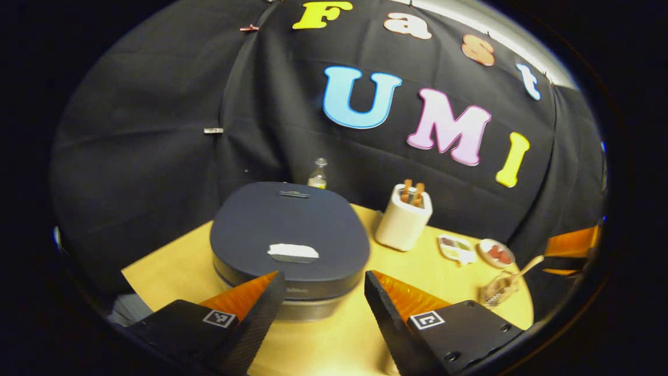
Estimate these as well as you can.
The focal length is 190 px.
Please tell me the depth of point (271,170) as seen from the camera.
35.1 inches
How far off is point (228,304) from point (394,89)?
33.5 inches
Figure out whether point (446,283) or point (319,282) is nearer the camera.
point (319,282)
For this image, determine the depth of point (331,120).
29.6 inches
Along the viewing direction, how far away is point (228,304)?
3.1 inches
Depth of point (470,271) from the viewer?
17.8 inches
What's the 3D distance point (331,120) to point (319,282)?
28.5 inches
